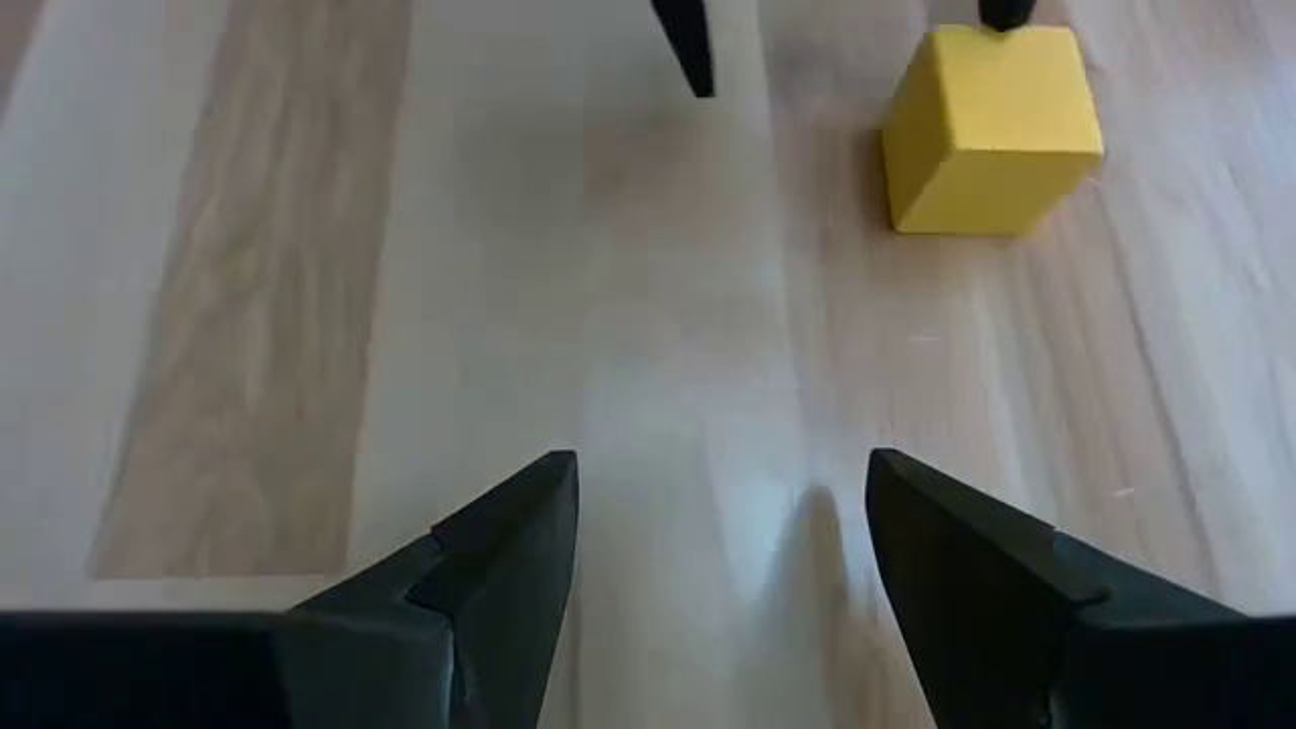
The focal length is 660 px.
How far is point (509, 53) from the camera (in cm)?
16.1
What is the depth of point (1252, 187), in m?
0.154
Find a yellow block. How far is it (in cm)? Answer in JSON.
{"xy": [993, 134], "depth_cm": 12.2}
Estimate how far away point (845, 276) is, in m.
0.143
